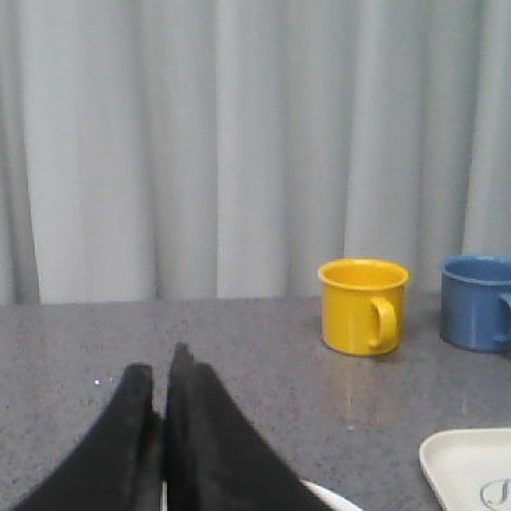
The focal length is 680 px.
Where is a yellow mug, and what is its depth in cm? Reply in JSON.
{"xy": [361, 312], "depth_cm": 58.9}
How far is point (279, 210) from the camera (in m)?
0.72
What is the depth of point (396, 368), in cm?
58.3
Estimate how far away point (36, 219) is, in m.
0.73
